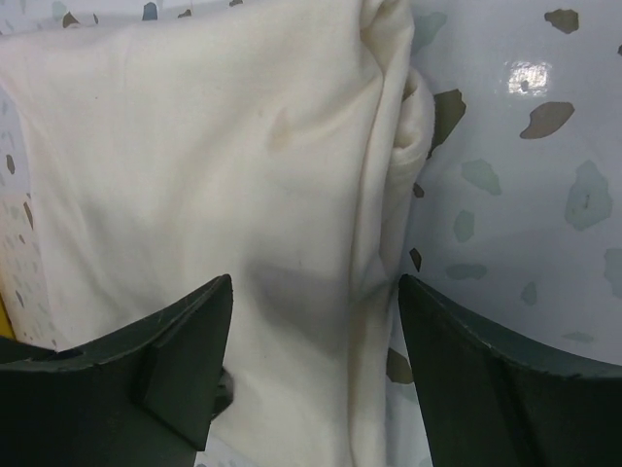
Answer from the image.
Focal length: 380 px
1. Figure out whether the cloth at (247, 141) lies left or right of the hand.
left
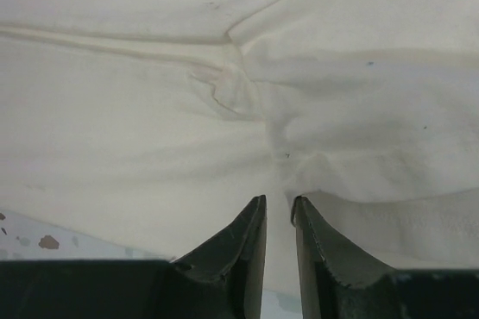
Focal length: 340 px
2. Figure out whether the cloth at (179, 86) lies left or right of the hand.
left
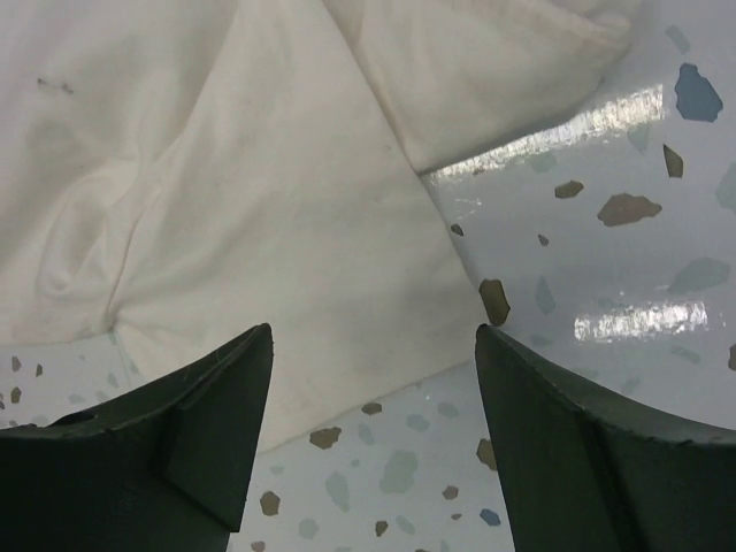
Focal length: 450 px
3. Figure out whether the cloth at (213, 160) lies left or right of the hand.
left
